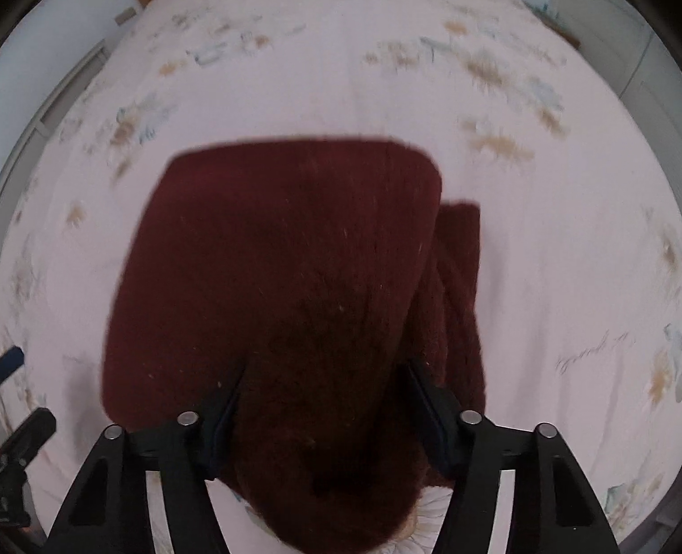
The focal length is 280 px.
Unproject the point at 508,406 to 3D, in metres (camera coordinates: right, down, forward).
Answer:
(0.126, 0.094, 0.160)

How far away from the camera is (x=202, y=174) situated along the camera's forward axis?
0.169 metres

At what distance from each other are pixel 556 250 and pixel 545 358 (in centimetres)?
9.3

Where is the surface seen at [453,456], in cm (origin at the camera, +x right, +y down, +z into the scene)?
(3.3, 5.0, 6.2)

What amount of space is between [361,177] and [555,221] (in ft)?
0.628

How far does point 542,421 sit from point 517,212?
0.572ft

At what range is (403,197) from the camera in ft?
0.453

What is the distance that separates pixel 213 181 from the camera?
0.538 ft

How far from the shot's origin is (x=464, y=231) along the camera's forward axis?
166 mm

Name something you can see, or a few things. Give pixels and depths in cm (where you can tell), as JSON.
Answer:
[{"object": "narrower folded strip", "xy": [461, 293], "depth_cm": 15.5}, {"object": "garment", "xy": [284, 276]}]

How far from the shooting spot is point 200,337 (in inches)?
4.97

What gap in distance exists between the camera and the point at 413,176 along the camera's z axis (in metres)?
0.143

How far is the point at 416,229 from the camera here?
5.10 inches

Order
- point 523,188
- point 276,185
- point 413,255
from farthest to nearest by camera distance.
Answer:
point 523,188
point 276,185
point 413,255

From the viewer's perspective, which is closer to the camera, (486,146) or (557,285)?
(557,285)

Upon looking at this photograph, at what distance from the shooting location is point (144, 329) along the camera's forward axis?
13.0 centimetres

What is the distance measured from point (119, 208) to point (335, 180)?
0.287 metres

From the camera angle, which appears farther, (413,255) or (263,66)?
(263,66)
